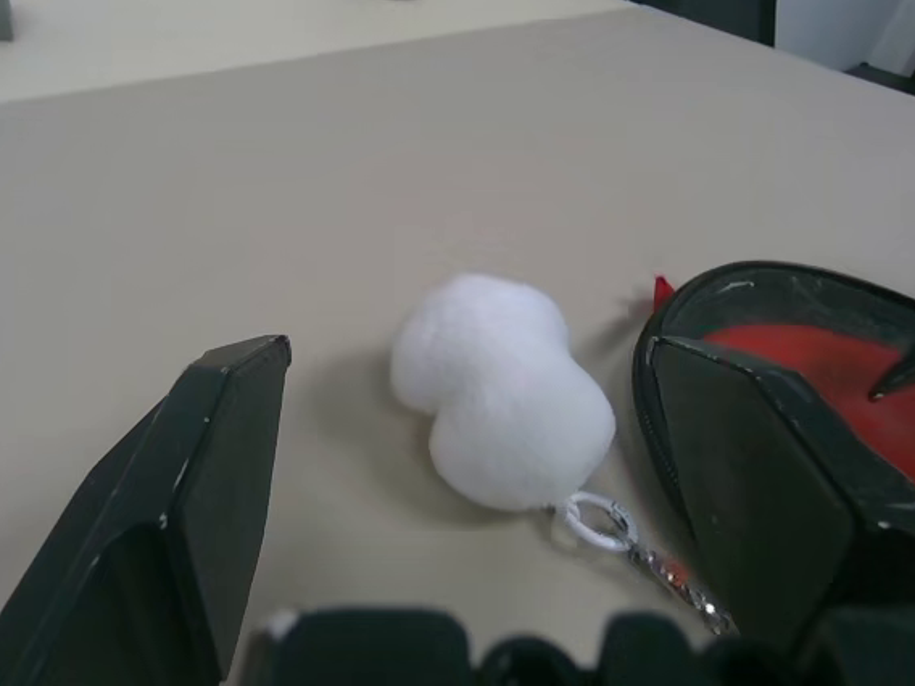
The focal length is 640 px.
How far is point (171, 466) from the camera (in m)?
0.064
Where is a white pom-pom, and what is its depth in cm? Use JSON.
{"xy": [482, 363], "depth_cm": 15.9}
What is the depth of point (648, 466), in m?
0.185
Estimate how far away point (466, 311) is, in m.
0.168
